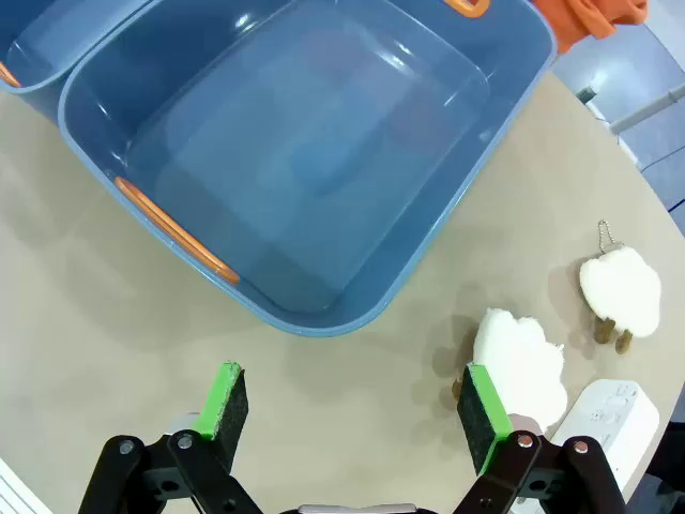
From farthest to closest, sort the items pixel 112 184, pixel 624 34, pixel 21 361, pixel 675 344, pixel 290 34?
pixel 624 34 > pixel 675 344 > pixel 290 34 > pixel 21 361 > pixel 112 184

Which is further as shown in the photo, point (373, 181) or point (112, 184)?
point (373, 181)

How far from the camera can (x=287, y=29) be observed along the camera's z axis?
272 millimetres

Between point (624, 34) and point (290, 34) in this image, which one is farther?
point (624, 34)

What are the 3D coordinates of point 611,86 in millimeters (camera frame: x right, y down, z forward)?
(1382, -917, 1511)

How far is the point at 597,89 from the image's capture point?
4.855 feet

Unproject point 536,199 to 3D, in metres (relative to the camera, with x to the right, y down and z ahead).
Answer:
(0.161, -0.054, 0.294)

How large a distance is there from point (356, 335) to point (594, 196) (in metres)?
0.259

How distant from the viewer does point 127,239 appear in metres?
0.236

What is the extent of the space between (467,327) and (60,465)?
0.322m

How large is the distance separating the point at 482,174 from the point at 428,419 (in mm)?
190

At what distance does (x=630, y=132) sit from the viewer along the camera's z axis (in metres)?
1.494

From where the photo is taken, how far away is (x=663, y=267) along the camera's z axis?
1.051 ft

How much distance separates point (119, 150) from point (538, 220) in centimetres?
32.5

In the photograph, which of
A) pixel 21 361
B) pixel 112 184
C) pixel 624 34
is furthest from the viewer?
pixel 624 34

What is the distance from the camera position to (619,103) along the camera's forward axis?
1502 mm

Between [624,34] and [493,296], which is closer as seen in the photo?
[493,296]

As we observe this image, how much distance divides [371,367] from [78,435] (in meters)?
0.217

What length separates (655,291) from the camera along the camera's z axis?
10.48 inches

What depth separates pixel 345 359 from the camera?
25.1cm

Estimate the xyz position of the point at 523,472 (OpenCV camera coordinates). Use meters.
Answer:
(0.043, 0.050, 0.077)

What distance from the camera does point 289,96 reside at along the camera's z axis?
264 millimetres

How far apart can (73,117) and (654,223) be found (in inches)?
20.08
